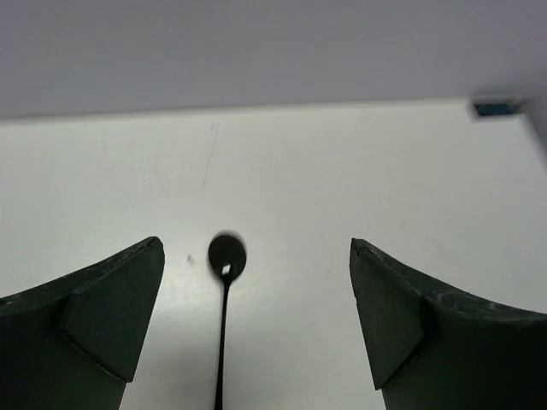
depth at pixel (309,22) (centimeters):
31.2
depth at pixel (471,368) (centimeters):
6.0
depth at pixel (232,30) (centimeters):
29.8
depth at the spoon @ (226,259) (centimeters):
33.9
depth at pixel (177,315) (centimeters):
31.4
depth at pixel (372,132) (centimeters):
45.2
